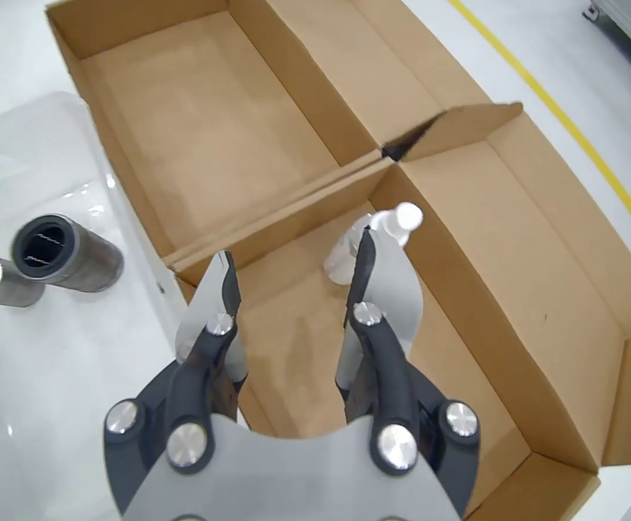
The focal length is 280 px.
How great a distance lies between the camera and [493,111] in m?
0.30

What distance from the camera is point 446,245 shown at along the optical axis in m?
0.26

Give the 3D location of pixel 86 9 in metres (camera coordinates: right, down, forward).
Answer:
(-0.251, -0.275, 0.264)

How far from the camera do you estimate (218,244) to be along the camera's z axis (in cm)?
21.3

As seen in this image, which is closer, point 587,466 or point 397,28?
point 587,466

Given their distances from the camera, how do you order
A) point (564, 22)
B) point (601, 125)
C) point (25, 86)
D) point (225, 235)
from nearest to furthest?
point (225, 235) < point (25, 86) < point (601, 125) < point (564, 22)

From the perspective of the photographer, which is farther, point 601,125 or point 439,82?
point 601,125

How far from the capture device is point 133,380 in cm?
24.2

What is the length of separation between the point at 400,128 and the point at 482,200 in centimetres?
11.5

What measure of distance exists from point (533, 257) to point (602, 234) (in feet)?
0.45

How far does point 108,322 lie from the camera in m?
0.25

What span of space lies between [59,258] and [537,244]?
45.8 centimetres

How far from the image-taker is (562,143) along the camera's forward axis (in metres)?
1.34

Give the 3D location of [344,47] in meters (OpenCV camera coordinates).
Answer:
(0.033, -0.252, 0.317)

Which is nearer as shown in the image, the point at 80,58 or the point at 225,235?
the point at 225,235

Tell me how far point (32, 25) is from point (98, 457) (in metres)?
0.52

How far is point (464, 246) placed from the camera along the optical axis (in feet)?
0.81

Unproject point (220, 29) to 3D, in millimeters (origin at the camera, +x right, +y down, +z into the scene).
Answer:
(-126, -305, 344)

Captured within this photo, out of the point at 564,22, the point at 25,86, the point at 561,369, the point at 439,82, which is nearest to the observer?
the point at 561,369

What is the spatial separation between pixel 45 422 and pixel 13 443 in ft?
0.11

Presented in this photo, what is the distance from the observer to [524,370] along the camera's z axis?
0.25m

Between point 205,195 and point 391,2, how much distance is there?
43.1 cm

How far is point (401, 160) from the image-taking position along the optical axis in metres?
0.26
